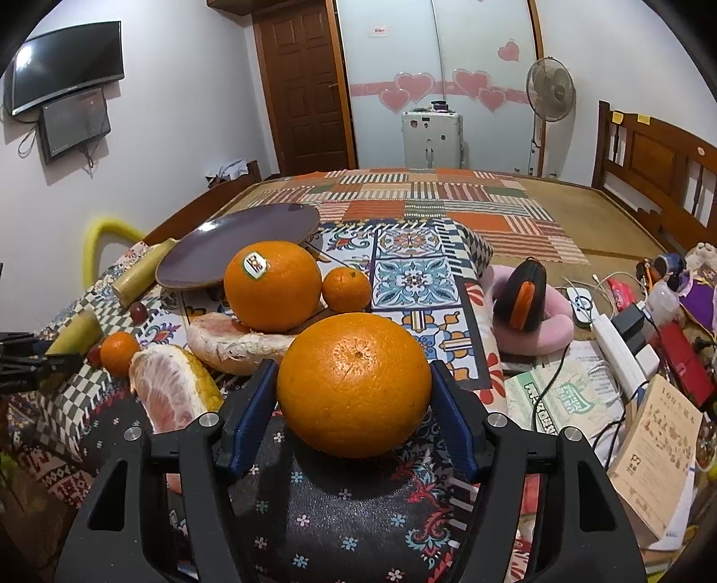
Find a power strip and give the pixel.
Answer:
(623, 354)

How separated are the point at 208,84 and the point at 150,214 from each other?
3.977 ft

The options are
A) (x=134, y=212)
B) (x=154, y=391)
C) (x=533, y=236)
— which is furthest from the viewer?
(x=134, y=212)

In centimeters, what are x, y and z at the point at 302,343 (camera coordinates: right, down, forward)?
(-1.8, 1.8, 10.5)

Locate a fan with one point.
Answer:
[550, 90]

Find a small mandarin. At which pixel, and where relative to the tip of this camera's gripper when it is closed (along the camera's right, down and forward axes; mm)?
(346, 289), offset (-3, -41, 49)

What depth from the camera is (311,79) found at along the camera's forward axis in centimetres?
200.6

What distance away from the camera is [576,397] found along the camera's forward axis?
253 millimetres

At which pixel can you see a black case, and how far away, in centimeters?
[527, 305], 28.6 centimeters

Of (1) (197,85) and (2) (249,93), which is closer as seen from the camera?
(1) (197,85)

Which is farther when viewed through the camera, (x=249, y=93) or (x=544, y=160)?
(x=249, y=93)

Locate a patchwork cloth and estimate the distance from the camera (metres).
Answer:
(417,278), 0.215 metres

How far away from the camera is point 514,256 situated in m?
0.546

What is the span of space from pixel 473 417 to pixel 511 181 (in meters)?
1.252

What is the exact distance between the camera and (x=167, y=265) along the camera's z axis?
265 millimetres

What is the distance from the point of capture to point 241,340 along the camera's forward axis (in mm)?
145

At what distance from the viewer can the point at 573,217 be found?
2.274ft

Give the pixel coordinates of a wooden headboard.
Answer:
[650, 157]

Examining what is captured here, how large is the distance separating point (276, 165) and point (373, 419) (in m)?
3.054

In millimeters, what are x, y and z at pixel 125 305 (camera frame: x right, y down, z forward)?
(-253, 9, 238)

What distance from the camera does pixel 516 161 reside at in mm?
1634

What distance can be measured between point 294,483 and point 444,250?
0.723 ft

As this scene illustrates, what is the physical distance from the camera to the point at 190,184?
5.116 ft
